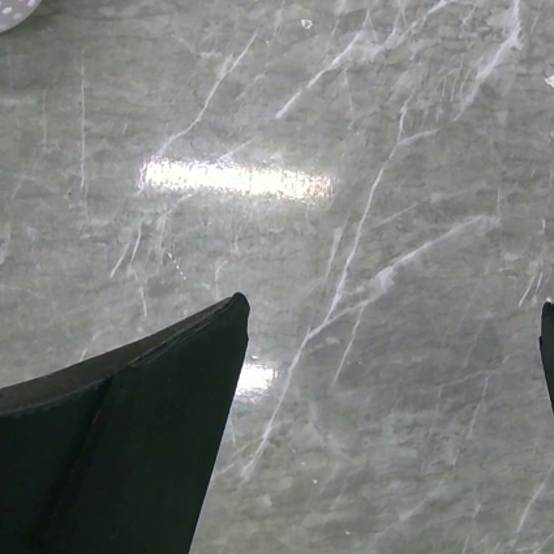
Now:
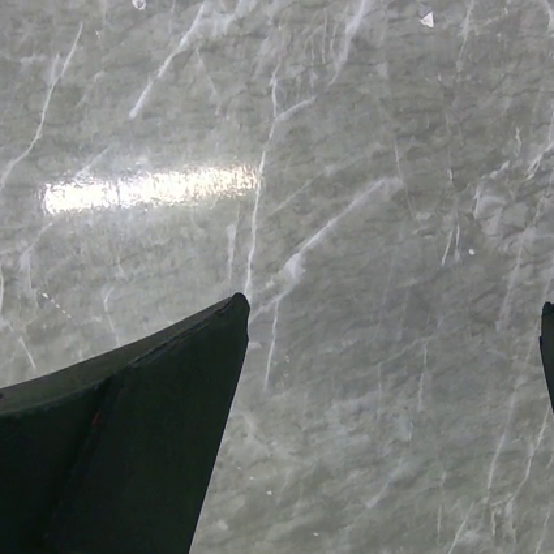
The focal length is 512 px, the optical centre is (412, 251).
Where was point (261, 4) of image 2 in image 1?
[408, 41]
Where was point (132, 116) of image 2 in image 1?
[277, 117]
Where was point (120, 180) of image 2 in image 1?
[255, 169]
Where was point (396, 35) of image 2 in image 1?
[521, 89]
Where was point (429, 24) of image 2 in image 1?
[552, 84]
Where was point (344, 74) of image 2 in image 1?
[467, 115]
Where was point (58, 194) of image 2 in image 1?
[201, 171]
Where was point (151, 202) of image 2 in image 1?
[276, 194]
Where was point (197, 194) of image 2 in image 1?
[316, 195]
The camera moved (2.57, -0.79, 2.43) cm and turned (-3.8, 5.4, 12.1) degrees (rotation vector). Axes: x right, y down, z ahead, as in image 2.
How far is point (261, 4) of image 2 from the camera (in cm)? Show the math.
Same point in image 1: (408, 41)
Lens distortion: small
Without the rotation = (408, 41) rotated by (3.8, -5.4, -12.1) degrees = (310, 9)
Disparity in x = 310 - 261 = 49 px
Pixels from centre = 310 - 412 = -102 px
Depth = (focal length * move right - pixels from centre * move ahead) / disparity = (512 * 2.57 - (-102) * 2.43) / 49 = (1315.84 - (-247.86)) / 49 = 1563.7 / 49 = 31.9 cm
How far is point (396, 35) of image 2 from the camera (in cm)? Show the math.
Same point in image 1: (521, 89)
Lens distortion: small
Without the rotation = (521, 89) rotated by (3.8, -5.4, -12.1) degrees = (434, 39)
Disparity in x = 434 - 396 = 38 px
Pixels from centre = 434 - 412 = 22 px
Depth = (focal length * move right - pixels from centre * move ahead) / disparity = (512 * 2.57 - 22 * 2.43) / 38 = (1315.84 - 53.46) / 38 = 1262.38 / 38 = 33.2 cm
